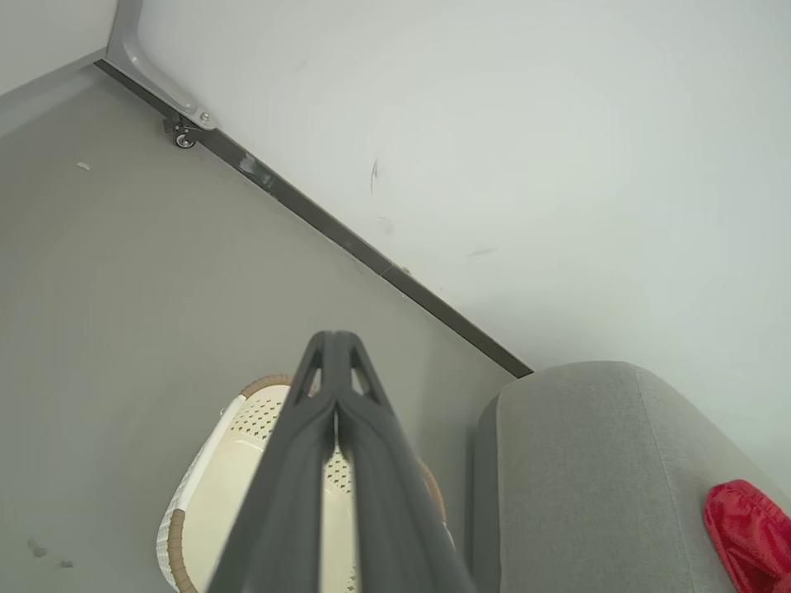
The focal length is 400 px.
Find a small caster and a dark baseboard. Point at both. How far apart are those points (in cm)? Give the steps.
Small caster: pixel (184, 130), depth ≈ 75.6 cm
Dark baseboard: pixel (217, 141), depth ≈ 80.9 cm
Offset across the image ≈ 4.7 cm
Depth offset = 80.9 - 75.6 = 5.3 cm
Straight-line distance = √(offset across the image² + depth offset²) = √(4.7² + 5.3²) = 7.1 cm
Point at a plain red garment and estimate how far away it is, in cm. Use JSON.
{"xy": [774, 561], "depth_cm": 39.7}
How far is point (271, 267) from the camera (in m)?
0.76
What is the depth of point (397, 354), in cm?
85.0
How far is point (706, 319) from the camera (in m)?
0.82
